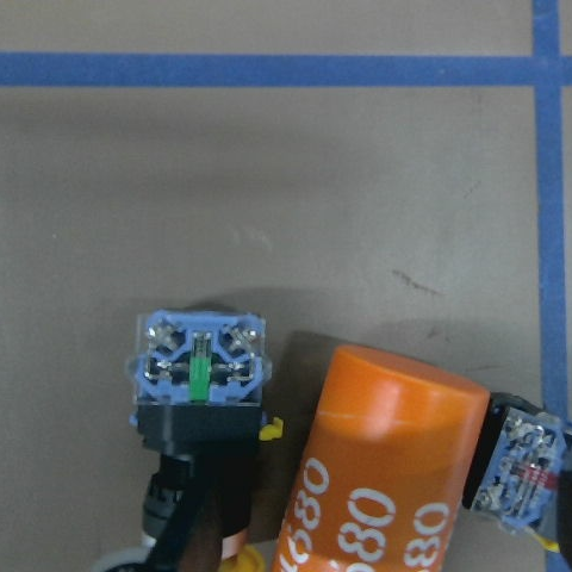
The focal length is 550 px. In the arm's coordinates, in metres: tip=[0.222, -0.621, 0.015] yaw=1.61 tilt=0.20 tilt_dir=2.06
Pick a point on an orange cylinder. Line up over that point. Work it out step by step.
Orange cylinder: pixel (377, 495)
Where the gripper would land: (384, 486)
Offset right in the image ≈ -0.007 m
Offset up in the image ≈ 0.006 m
Image right, in the arm's axes = (cos(yaw), sin(yaw)) = (cos(1.61), sin(1.61)) = (-0.039, 0.999)
Image up, in the arm's axes = (-sin(yaw), cos(yaw)) = (-0.999, -0.039)
Move = offset right × image right + offset up × image up = -0.007 × (-0.039, 0.999) + 0.006 × (-0.999, -0.039) = (-0.006, -0.007) m
Goal = tip + move = (0.222, -0.621) + (-0.006, -0.007) = (0.216, -0.628) m
Distance to move = √((-0.006)² + (-0.007)²) = 0.009 m
Already lined up (within 0.02 m)? 0.009 < 0.02, so yes
